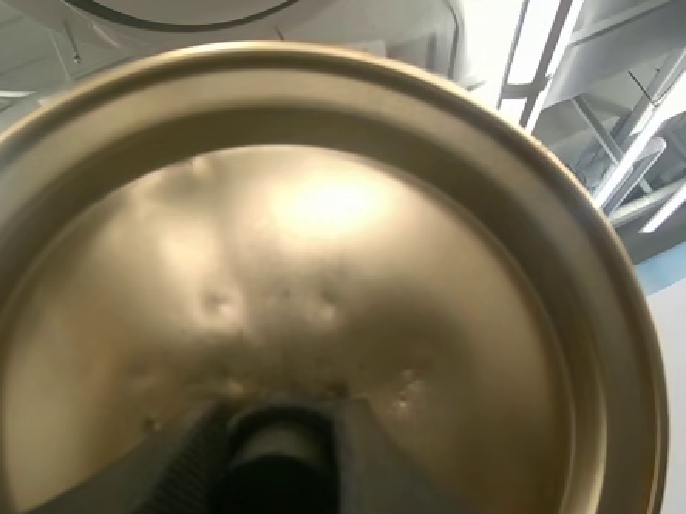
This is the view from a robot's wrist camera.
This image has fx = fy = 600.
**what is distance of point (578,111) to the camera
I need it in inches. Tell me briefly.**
Relative to the camera, point (578,111) sits at a depth of 138.9 in.

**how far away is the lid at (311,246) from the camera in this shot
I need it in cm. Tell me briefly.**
From the viewpoint of this photo, the lid at (311,246) is 13.9 cm away.

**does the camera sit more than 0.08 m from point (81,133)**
yes

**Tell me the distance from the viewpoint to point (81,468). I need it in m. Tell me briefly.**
Point (81,468) has a depth from the camera of 0.135 m.

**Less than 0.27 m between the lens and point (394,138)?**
yes

